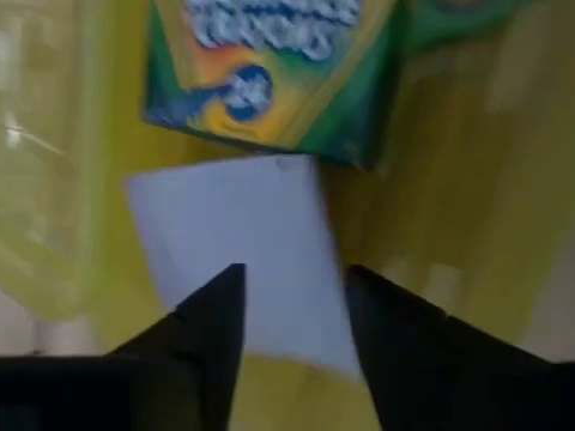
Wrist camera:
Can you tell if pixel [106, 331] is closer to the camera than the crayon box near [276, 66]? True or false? False
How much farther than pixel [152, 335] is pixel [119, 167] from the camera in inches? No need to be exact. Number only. 4
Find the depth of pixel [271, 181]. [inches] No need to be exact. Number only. 5
